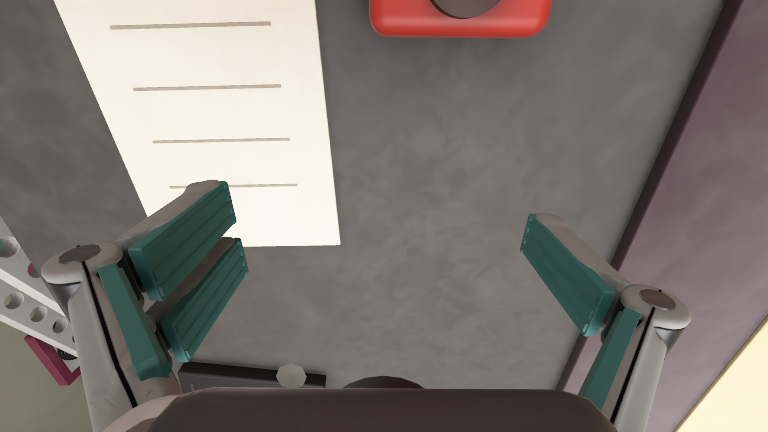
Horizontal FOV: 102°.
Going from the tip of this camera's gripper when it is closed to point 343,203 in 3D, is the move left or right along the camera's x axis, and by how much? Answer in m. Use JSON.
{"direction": "left", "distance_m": 0.045}

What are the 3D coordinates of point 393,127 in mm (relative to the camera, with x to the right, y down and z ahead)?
(10, -89, 313)

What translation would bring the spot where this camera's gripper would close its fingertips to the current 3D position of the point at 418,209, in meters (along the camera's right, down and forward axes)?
(0.040, -0.014, 0.224)

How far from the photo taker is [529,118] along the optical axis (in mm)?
309

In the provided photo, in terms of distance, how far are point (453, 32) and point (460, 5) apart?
2.4cm

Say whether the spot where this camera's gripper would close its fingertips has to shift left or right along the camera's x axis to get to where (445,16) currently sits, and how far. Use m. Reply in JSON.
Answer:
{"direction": "right", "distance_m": 0.044}

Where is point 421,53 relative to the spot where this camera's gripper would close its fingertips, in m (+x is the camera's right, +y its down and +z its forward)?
(0.035, -0.153, 0.149)

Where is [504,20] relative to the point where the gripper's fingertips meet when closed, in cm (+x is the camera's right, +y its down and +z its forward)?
(8.6, -14.4, 8.7)

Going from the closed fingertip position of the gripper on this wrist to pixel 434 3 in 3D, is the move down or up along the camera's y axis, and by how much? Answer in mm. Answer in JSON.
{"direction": "up", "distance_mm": 148}

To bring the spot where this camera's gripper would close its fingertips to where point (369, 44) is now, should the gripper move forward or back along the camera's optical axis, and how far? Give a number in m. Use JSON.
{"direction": "forward", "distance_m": 0.146}

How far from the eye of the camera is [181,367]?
471 millimetres

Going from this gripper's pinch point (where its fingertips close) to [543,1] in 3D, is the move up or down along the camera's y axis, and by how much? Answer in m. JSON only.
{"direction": "up", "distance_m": 0.153}

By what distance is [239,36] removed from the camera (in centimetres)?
27.3

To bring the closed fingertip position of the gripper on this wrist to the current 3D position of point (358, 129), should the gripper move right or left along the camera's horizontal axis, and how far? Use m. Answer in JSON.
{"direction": "left", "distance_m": 0.025}

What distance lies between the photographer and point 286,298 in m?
0.42

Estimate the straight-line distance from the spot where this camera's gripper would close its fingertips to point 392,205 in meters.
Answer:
0.22

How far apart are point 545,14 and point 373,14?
121mm

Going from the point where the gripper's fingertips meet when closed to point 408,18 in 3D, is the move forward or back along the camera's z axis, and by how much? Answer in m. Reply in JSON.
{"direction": "forward", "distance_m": 0.086}

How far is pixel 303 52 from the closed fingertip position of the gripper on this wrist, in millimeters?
223
